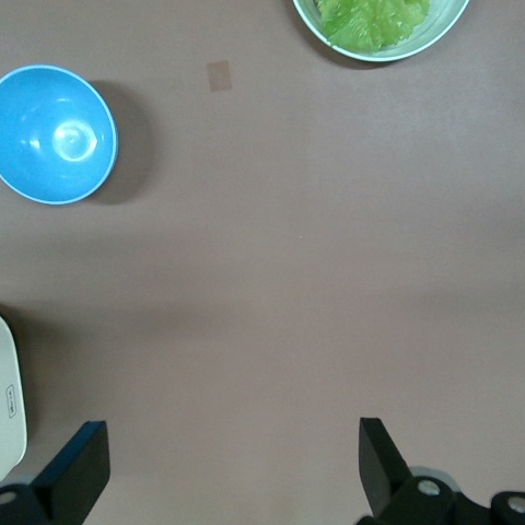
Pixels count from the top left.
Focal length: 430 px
> which way to nudge the arm for the blue bowl at (46, 123), left or right
left
> How much distance separates the camera from the blue bowl at (46, 123) (cm)? Roughly is fine. Don't use digits.
forty-six centimetres
